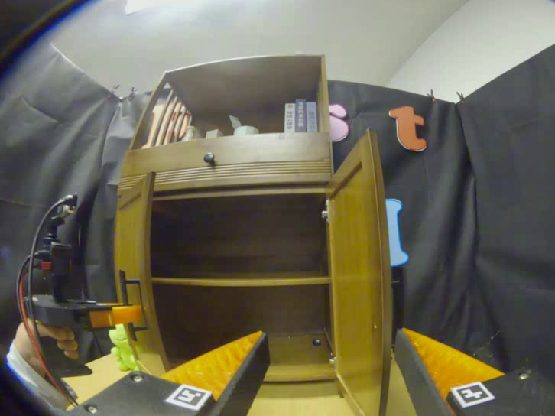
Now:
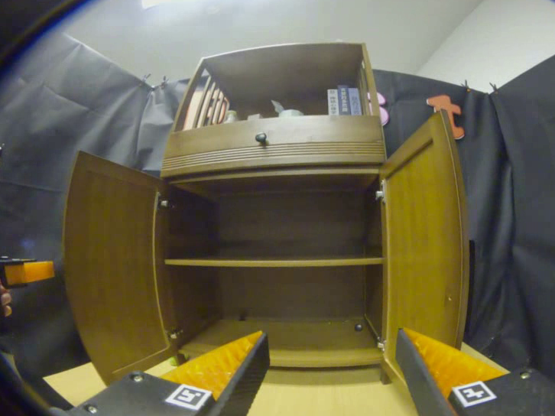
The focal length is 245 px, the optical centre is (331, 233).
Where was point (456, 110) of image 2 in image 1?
[418, 121]
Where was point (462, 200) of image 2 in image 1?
[385, 227]
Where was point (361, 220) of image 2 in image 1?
[317, 237]
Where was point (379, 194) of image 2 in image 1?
[324, 214]
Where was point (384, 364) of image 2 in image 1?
[337, 379]
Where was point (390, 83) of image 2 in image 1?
[352, 95]
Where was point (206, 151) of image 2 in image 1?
[159, 170]
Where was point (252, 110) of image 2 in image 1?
[212, 125]
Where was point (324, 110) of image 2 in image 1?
[279, 126]
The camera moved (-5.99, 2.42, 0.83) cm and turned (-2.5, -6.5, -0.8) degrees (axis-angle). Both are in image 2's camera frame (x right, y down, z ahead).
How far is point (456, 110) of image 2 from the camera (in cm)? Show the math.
In image 1: (418, 121)
Lens distortion: too large to triangulate
Depth by eye: about 99.1 cm
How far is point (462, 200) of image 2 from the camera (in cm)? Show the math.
In image 1: (385, 227)
Lens distortion: too large to triangulate
Depth by eye: about 25.1 cm
